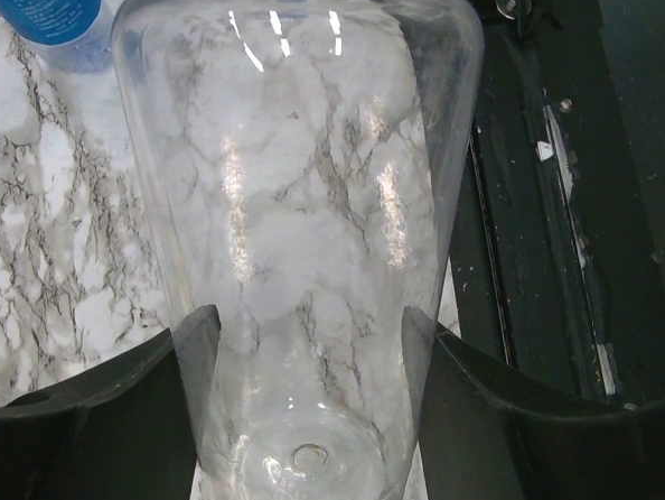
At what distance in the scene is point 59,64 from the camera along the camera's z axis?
328mm

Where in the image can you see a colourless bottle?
(293, 178)

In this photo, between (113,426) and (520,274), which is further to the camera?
(520,274)

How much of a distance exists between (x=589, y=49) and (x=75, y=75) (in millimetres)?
423

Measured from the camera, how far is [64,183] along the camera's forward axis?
0.327 meters

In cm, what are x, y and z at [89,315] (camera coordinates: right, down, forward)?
(-17.3, 4.7, 30.7)

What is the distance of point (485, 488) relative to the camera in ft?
0.234

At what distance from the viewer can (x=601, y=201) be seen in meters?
0.344

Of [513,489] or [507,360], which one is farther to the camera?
[507,360]

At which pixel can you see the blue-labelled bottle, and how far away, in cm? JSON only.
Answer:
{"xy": [49, 12], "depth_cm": 28.1}

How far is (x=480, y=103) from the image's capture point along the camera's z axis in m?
0.363

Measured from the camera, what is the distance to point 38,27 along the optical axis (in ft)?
0.941

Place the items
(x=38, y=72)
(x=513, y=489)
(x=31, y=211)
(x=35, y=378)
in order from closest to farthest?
(x=513, y=489) → (x=35, y=378) → (x=31, y=211) → (x=38, y=72)

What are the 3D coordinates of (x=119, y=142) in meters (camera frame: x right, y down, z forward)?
(-0.163, -0.082, 0.335)

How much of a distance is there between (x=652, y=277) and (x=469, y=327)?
0.486 ft

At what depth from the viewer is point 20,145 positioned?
1.088ft

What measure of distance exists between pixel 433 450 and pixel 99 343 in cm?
27.5

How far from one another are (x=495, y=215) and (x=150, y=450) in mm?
309

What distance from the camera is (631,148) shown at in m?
0.355
